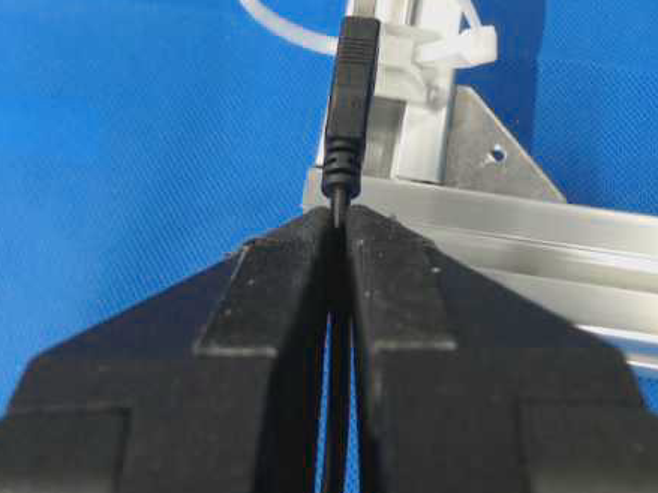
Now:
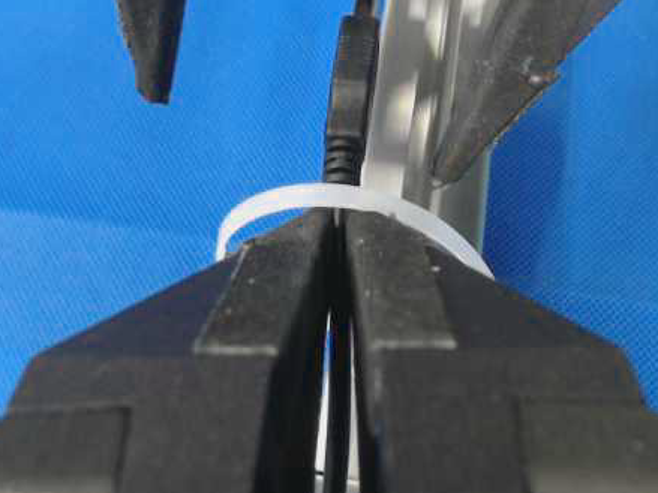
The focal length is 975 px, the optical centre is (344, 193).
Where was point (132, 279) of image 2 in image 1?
[165, 47]
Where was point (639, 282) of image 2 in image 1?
[612, 50]
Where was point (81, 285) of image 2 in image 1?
[121, 52]
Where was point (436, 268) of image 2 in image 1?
on the gripper
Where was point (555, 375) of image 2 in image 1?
on the gripper
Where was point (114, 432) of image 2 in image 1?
on the gripper
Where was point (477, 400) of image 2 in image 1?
on the gripper
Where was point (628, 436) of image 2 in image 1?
on the gripper
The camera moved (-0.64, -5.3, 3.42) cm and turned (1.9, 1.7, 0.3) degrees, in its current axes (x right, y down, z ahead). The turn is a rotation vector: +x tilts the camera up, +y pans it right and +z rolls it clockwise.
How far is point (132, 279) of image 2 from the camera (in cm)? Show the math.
In image 1: (165, 47)
Lens distortion: small
Corrected for the turn = (165, 47) rotated by (-1.9, -1.7, -0.3) degrees = (135, 80)
Disparity in y = 80 - 279 = -199 px
Pixels from centre = 80 - 193 = -113 px
Depth = (focal length · move down - pixels from centre · move ahead) / disparity = (975 · (-5.3) - (-113) · 3.42) / (-199) = (-5167.5 - (-386.46)) / (-199) = -4781.04 / (-199) = 24.0 cm
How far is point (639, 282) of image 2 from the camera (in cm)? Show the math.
In image 1: (612, 50)
Lens distortion: small
Corrected for the turn = (612, 50) rotated by (-1.9, -1.7, -0.3) degrees = (579, 83)
Disparity in y = 83 - 282 = -199 px
Pixels from centre = 83 - 193 = -110 px
Depth = (focal length · move down - pixels from centre · move ahead) / disparity = (975 · (-5.3) - (-110) · 3.42) / (-199) = (-5167.5 - (-376.2)) / (-199) = -4791.3 / (-199) = 24.1 cm
